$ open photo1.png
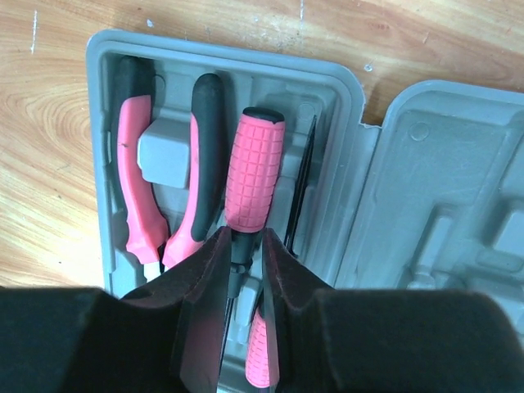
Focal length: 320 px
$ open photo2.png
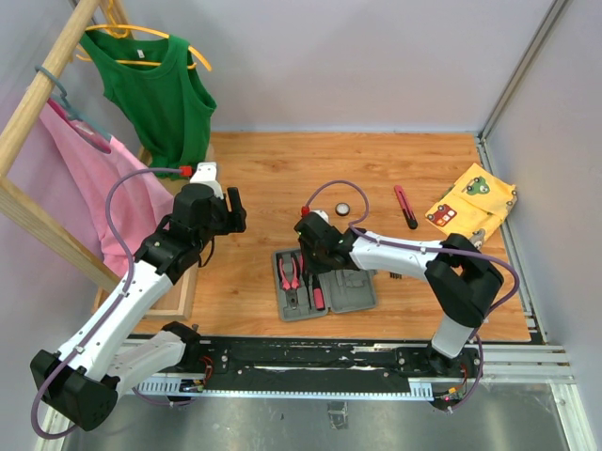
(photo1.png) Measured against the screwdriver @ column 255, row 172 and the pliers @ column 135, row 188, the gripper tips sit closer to the screwdriver.
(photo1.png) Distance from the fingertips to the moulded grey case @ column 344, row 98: 7.4 centimetres.
